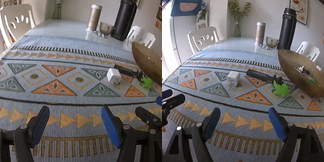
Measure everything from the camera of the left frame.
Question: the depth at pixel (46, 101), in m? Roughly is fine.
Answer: About 0.15 m from the camera.

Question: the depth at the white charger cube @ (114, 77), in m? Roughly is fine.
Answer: About 0.21 m from the camera.

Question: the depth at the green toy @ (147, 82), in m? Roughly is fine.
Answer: About 0.24 m from the camera.

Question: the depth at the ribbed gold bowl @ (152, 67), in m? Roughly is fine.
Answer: About 0.24 m from the camera.

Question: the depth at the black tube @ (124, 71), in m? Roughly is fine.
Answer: About 0.27 m from the camera.

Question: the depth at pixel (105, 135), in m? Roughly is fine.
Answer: About 0.13 m from the camera.

